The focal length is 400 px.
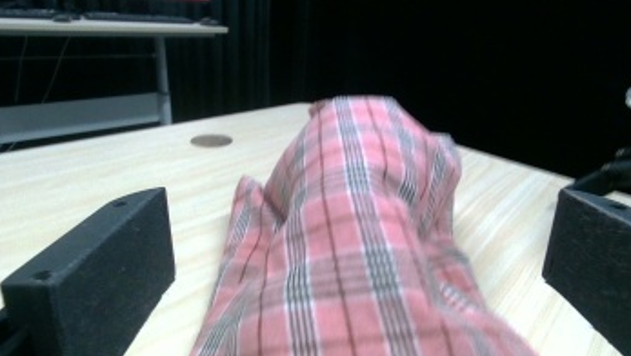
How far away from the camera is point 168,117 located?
6.886 feet

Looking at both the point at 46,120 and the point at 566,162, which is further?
the point at 46,120

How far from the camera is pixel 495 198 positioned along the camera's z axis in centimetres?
39.0

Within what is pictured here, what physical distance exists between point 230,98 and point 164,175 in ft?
7.980

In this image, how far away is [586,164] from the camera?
42.96 inches

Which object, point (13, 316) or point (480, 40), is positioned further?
point (480, 40)

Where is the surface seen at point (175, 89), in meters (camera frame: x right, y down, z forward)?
(-0.862, -0.545, 2.447)

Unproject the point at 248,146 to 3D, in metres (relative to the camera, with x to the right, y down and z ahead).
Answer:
(-0.080, -0.038, 0.476)

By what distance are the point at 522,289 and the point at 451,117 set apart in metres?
1.202

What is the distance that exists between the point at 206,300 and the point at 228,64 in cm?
257.4

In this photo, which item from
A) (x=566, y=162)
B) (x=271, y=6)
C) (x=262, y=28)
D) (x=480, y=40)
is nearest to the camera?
(x=566, y=162)

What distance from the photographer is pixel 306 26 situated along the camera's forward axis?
1.608 m

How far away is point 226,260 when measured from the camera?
244 millimetres

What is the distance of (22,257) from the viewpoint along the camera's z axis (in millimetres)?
257

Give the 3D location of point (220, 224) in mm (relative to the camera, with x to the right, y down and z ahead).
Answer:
(-74, 36, 311)

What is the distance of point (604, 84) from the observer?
1.027 meters

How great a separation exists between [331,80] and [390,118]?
1.579 meters

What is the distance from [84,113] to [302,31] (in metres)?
1.116

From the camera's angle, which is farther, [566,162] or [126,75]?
[126,75]

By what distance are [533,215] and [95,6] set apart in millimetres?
2133

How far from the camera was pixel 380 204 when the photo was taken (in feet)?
0.516

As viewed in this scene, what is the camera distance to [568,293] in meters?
0.085

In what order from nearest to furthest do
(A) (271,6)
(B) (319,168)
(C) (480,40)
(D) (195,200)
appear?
(B) (319,168), (D) (195,200), (C) (480,40), (A) (271,6)
